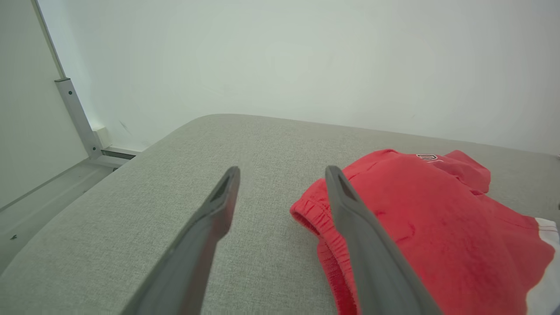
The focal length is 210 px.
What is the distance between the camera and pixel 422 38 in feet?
1.777

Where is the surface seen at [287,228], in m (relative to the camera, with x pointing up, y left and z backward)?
(-0.071, -0.008, -0.242)

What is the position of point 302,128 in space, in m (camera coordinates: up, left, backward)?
(0.084, -0.049, -0.472)

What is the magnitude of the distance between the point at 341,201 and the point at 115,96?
1007 millimetres

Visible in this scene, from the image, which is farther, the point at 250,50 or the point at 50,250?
the point at 250,50

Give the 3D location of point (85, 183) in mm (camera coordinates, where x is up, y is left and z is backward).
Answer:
(-76, 818, -858)

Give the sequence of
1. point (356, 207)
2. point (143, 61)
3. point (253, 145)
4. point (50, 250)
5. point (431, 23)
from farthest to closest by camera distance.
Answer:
point (143, 61) > point (431, 23) > point (253, 145) > point (50, 250) > point (356, 207)

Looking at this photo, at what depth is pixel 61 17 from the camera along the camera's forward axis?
0.682m

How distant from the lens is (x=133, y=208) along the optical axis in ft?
0.866

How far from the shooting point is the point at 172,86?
736mm

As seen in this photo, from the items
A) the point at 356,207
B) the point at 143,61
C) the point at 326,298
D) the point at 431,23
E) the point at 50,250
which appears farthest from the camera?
the point at 143,61

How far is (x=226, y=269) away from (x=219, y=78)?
641 mm

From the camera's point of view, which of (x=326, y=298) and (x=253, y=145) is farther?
(x=253, y=145)

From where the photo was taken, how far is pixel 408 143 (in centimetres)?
43.5

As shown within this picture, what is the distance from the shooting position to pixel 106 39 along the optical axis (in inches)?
27.35

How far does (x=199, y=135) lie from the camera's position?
436 millimetres

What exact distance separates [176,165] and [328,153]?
25.4cm

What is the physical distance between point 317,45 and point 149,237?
0.611 m

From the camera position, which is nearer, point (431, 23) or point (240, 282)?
point (240, 282)

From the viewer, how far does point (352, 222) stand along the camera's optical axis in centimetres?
8.1

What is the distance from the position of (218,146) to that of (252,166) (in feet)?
0.319

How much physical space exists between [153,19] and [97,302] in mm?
777

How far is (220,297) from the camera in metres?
0.186
